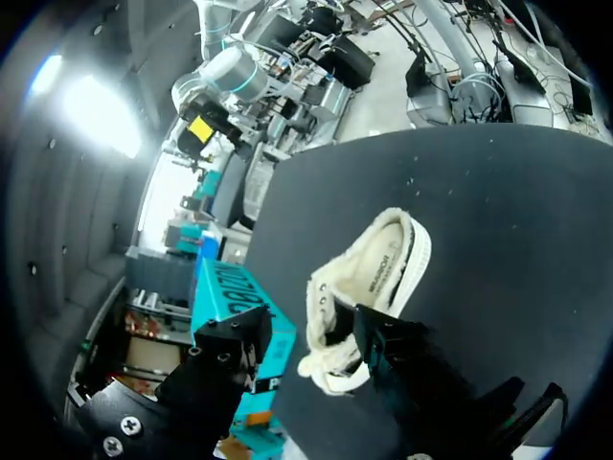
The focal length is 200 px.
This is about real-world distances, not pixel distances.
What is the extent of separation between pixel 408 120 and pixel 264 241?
50.82 inches

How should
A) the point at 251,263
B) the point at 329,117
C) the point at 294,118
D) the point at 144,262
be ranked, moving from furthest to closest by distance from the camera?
the point at 294,118 > the point at 329,117 > the point at 144,262 > the point at 251,263

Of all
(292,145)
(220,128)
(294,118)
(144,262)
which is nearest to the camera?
(220,128)

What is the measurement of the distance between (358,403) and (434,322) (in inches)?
6.68

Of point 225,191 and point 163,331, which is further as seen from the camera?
point 163,331

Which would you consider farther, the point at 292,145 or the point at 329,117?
the point at 292,145

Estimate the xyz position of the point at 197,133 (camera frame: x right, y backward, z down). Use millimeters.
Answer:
(-160, -215, -141)

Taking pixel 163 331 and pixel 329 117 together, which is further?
pixel 163 331

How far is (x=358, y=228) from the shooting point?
324 mm

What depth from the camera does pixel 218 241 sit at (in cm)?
130.4

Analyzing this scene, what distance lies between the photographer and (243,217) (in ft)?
4.15

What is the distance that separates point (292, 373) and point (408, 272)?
327 millimetres

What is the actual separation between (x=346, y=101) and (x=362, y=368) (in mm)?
2186

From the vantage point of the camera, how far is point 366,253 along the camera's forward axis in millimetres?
245

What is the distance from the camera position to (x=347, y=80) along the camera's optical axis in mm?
1683

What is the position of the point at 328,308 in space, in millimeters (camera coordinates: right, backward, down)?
(14, -225, 82)

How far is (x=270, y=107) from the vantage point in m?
3.24

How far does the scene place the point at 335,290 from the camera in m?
0.20

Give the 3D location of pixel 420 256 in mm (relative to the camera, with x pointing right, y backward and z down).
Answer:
(113, -199, 21)

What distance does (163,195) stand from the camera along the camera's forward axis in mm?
3684

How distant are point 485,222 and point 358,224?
0.651 feet

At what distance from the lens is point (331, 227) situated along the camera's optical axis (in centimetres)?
37.8

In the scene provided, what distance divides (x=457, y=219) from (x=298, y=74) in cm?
302.9
